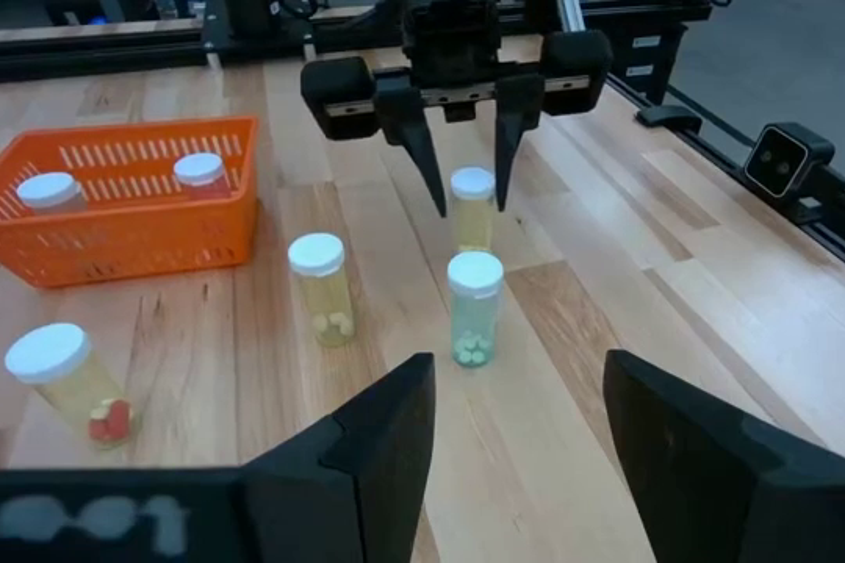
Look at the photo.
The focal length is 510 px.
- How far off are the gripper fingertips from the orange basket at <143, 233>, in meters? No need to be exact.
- Approximately 0.28 metres.
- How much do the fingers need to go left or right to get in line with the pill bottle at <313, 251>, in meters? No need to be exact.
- Estimate: 0.09 metres left.
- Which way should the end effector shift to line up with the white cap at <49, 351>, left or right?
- Left, that's it.
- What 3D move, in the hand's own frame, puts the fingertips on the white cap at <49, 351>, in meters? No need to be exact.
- Move 0.18 metres left, 0.04 metres down and 0.08 metres forward.
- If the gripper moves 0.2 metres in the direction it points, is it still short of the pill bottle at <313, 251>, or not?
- no
